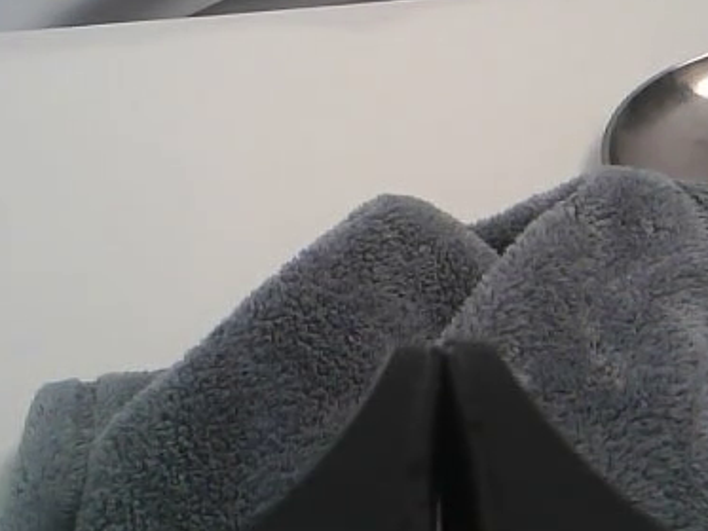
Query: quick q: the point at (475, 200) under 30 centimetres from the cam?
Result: no
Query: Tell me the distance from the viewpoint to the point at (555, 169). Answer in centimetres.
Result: I'd say 46.9 centimetres.
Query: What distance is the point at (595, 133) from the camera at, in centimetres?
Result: Close to 49.2 centimetres.
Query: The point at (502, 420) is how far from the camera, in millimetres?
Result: Roughly 93 millimetres.
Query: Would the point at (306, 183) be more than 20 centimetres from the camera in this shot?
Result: yes
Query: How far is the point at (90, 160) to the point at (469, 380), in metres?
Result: Best guess: 0.477 metres.
